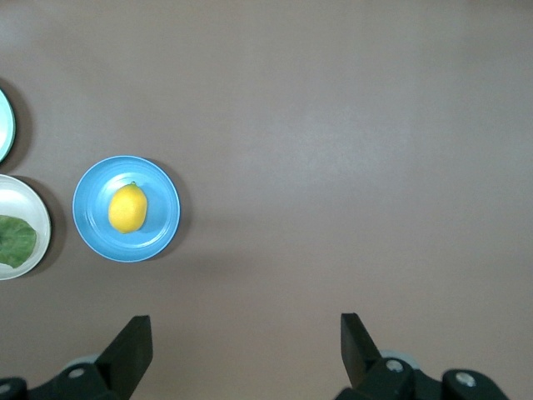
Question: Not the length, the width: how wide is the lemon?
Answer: 78 mm

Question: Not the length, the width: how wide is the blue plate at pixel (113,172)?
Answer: 204 mm

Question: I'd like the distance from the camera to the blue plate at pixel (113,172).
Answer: 609 mm

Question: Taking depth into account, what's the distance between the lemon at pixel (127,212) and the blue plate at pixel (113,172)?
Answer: 102 mm

